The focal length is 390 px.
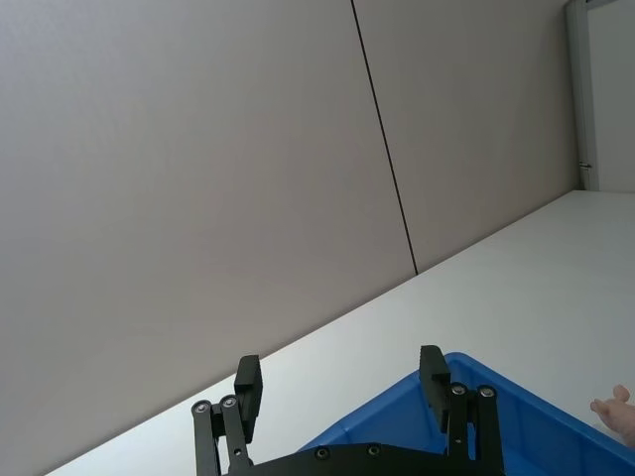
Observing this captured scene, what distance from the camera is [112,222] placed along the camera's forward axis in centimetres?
43.3

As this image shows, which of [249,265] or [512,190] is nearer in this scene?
[249,265]

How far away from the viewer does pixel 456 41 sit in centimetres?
60.6

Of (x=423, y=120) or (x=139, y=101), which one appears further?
(x=423, y=120)

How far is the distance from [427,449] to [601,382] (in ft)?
0.578

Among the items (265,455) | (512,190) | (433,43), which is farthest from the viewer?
(512,190)

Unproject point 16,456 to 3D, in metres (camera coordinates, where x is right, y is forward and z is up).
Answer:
(-0.327, 0.421, -0.243)

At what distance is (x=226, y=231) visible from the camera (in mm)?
495

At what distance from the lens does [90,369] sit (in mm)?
443

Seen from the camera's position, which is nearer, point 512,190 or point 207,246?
point 207,246

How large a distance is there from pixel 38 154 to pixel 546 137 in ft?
2.579

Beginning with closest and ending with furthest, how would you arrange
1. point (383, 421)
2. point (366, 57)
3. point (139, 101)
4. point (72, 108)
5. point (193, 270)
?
point (383, 421) < point (72, 108) < point (139, 101) < point (193, 270) < point (366, 57)

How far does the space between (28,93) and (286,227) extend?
31.7 centimetres

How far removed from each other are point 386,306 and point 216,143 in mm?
330

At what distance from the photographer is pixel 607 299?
0.460 m

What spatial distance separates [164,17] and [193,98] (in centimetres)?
9.2

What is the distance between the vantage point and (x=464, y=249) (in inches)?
27.26

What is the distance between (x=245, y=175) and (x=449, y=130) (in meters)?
0.346

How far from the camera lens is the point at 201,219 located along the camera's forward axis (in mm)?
479

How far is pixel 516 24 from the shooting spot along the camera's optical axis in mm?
646

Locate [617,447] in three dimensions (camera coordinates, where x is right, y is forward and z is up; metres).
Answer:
(0.176, 0.229, -0.127)

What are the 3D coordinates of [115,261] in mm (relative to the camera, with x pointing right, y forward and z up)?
(-230, 439, -33)

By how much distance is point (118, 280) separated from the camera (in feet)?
1.454
